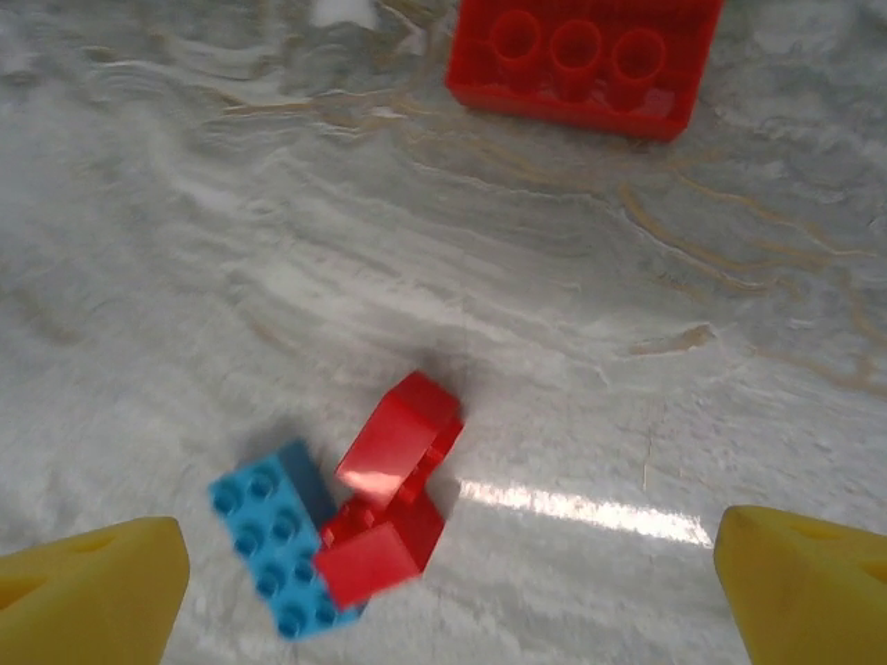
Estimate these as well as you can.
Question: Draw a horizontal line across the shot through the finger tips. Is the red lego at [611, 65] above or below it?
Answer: above

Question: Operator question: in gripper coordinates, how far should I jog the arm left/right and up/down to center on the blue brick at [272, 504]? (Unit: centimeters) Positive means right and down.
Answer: (-5.9, 5.9)

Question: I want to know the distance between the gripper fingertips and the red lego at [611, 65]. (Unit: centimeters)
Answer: 12.0

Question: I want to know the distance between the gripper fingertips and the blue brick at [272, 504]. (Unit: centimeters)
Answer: 11.0

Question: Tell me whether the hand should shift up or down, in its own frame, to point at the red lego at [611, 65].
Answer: up

